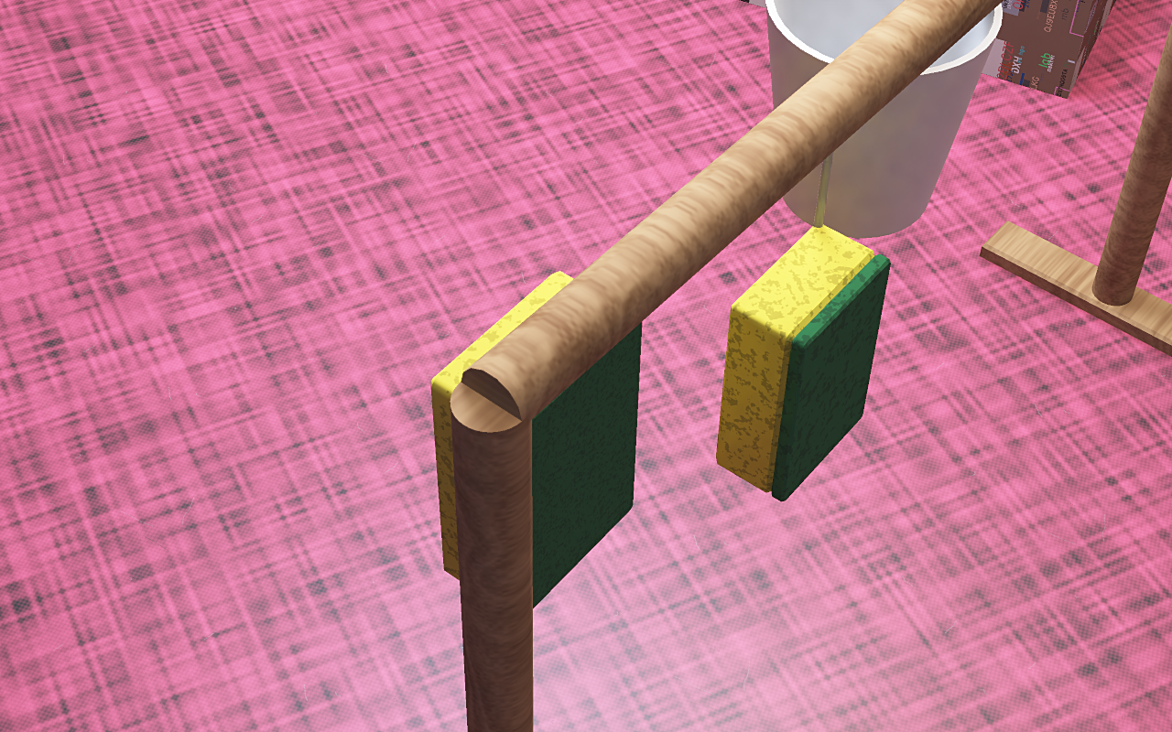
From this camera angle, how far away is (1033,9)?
1.226 meters

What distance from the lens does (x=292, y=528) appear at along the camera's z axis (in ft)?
3.308

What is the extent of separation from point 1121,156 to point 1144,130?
0.202 metres

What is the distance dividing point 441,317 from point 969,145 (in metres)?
0.368

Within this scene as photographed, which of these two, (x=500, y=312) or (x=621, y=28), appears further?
(x=621, y=28)

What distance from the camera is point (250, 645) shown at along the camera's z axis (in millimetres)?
958

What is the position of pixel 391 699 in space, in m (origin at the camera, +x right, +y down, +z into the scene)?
(-0.096, 0.164, 0.938)

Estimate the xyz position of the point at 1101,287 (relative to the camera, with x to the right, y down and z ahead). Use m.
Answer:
(0.300, -0.046, 1.110)

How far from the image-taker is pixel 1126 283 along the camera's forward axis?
110.1 centimetres

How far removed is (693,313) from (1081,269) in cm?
23.4

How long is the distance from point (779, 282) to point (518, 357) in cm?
15.3

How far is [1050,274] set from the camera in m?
1.131

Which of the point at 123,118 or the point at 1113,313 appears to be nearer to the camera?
the point at 1113,313

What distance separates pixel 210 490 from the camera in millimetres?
1024

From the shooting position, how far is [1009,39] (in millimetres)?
1249

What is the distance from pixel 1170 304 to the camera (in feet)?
3.662

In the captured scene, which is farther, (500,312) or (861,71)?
(500,312)
